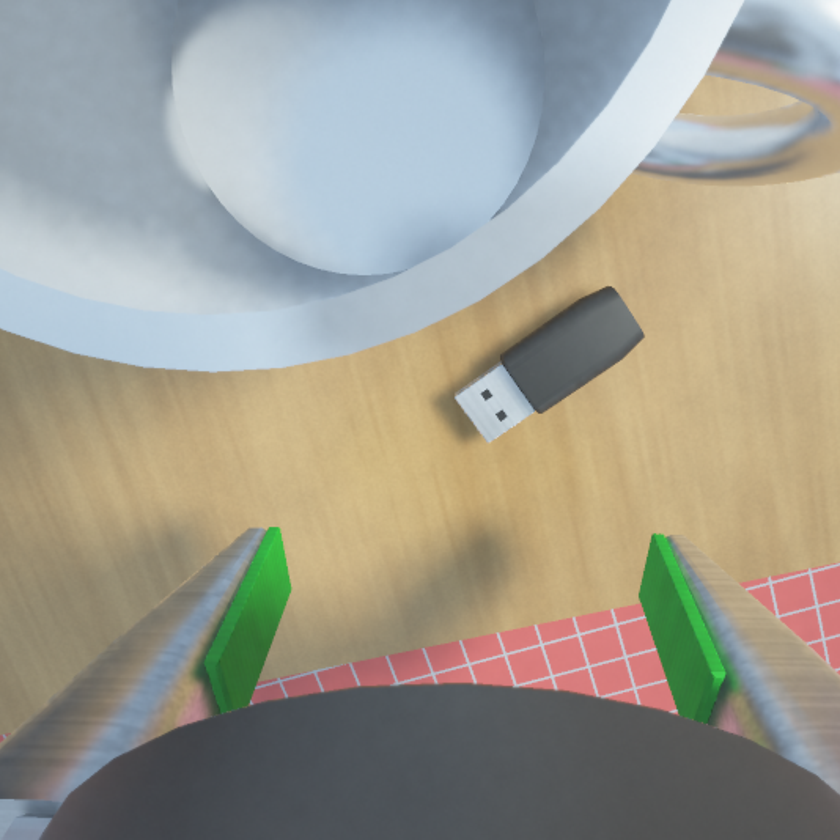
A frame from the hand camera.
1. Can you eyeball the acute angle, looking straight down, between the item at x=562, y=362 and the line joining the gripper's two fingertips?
36 degrees
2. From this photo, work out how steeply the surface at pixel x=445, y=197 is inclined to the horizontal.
0 degrees
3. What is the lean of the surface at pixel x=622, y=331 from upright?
83 degrees
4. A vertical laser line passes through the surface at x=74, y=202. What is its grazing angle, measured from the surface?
3 degrees
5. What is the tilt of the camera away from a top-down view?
14 degrees
